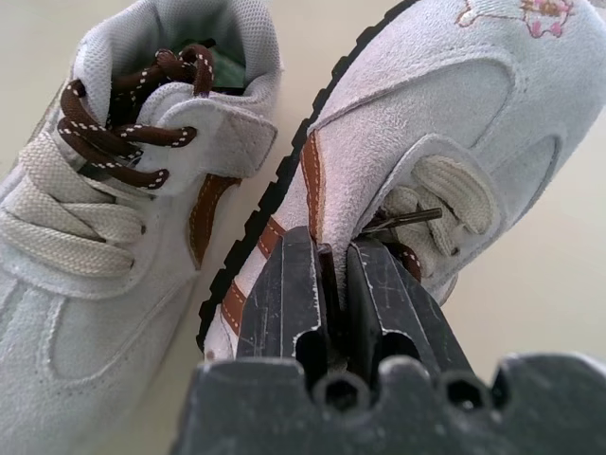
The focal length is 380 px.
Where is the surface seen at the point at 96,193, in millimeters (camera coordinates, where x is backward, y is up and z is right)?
(-106, 9, -57)

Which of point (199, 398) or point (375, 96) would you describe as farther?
point (375, 96)

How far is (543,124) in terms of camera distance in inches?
4.01

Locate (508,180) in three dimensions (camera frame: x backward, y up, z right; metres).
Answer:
(-0.108, 0.013, 0.062)

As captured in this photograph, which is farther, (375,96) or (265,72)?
(265,72)

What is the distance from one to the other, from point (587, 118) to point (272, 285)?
10.4 cm

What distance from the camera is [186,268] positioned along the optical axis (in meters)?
0.14

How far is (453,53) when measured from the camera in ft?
0.30

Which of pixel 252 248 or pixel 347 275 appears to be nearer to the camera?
pixel 347 275

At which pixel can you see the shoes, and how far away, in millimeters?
(143, 190), 112 millimeters

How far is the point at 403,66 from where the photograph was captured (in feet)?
0.31

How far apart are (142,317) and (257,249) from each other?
0.05m

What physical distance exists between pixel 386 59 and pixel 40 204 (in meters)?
0.10

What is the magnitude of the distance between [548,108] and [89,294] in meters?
0.14

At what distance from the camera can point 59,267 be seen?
10.3cm

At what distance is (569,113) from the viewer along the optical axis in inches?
4.03

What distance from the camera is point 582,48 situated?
0.10 meters

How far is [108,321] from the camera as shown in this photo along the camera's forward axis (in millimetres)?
115
